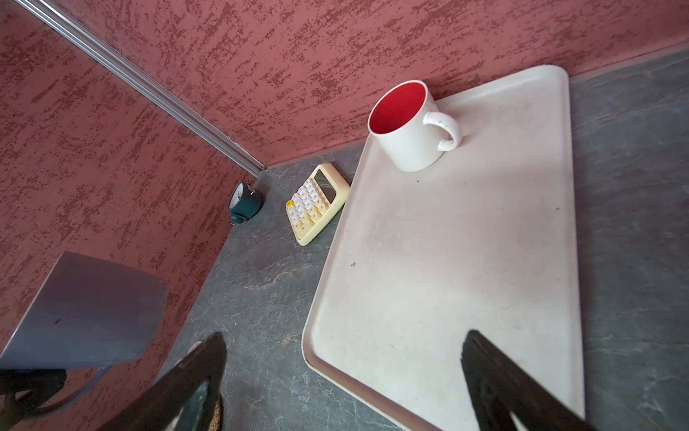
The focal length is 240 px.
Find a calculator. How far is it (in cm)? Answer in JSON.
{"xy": [312, 207], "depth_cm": 43.4}
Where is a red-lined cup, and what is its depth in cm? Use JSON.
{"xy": [407, 124], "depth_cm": 28.1}
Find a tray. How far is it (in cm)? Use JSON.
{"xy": [453, 253], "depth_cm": 26.0}
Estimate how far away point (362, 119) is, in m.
0.469
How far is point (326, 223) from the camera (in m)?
0.414
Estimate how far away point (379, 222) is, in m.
0.347
